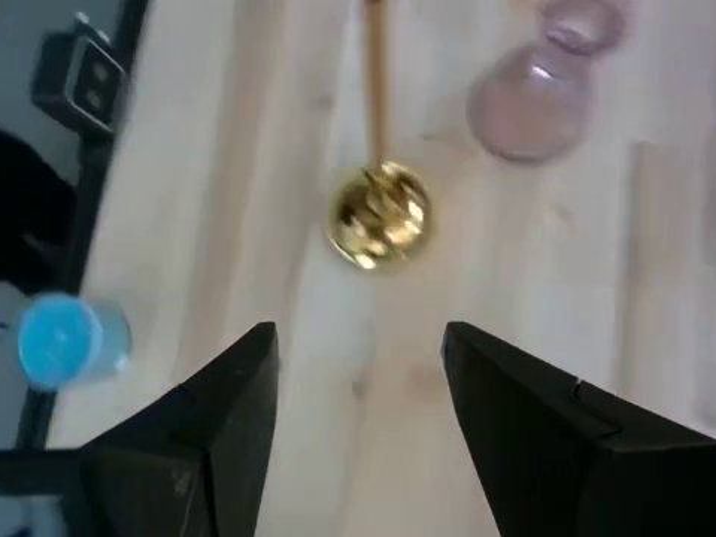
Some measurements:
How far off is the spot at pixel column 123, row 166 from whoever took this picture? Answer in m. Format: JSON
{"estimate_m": 0.307}
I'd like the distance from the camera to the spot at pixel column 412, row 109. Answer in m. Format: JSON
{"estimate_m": 0.302}
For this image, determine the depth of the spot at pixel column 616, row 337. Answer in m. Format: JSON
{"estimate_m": 0.274}
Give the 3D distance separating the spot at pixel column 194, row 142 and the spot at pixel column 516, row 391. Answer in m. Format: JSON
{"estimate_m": 0.282}
